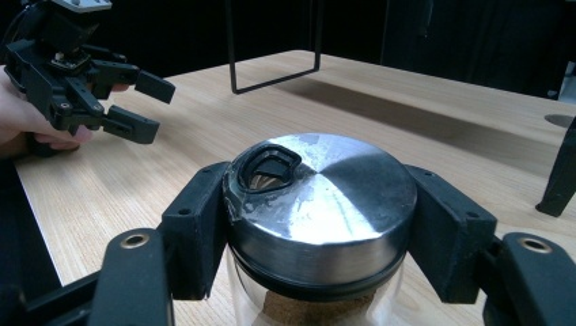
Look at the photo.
Prompt: check: width of the metal lid at 321,190 < 8 centimeters?
Response: yes

Prompt: Guess how far the metal lid at 321,190 is from the lens. I need it in cm. Number only.
Response: 7.9

